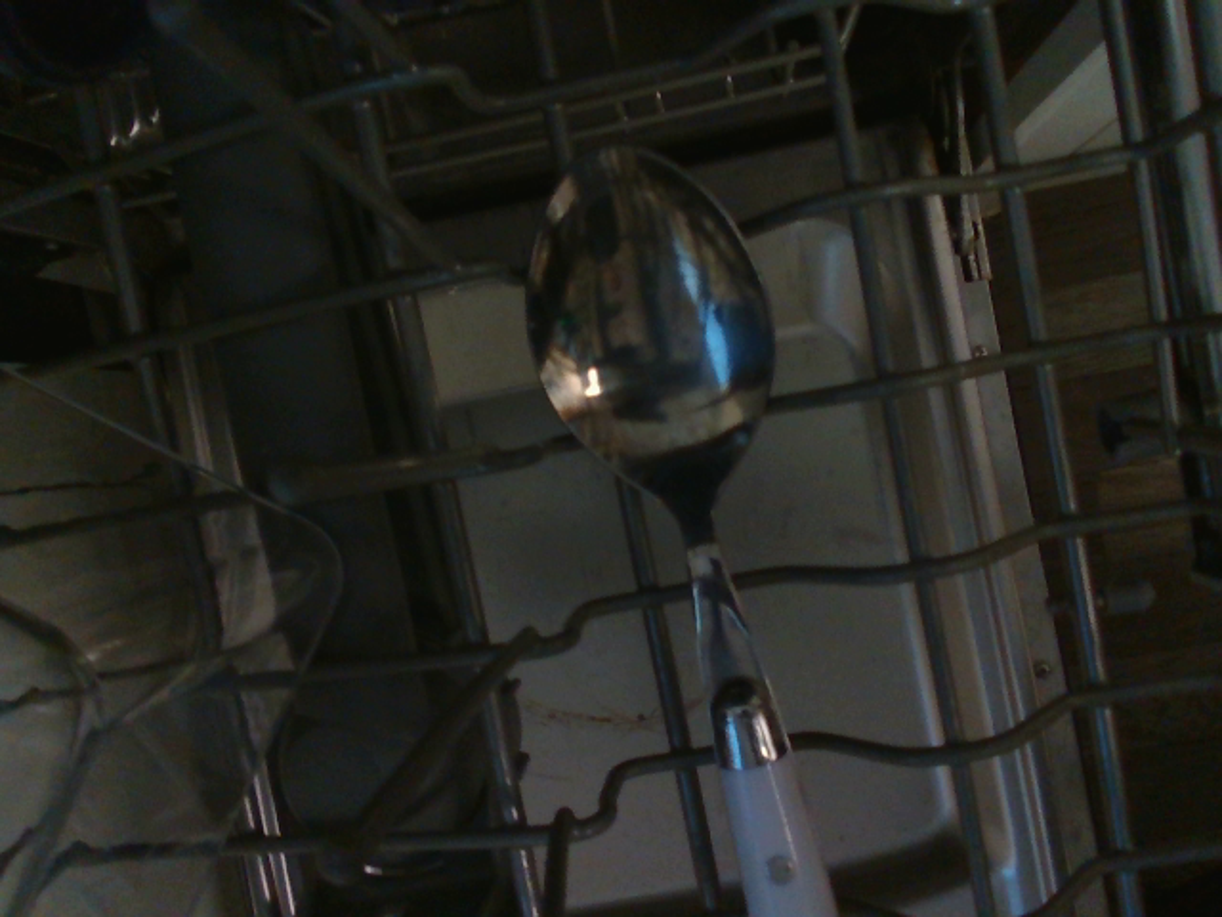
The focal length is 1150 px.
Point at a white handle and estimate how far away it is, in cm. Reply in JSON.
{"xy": [787, 883], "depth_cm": 21.0}
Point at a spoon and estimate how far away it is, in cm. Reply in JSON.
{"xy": [646, 304], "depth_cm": 19.3}
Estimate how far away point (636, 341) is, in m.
0.194
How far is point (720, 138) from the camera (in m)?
0.534
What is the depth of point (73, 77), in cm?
14.9
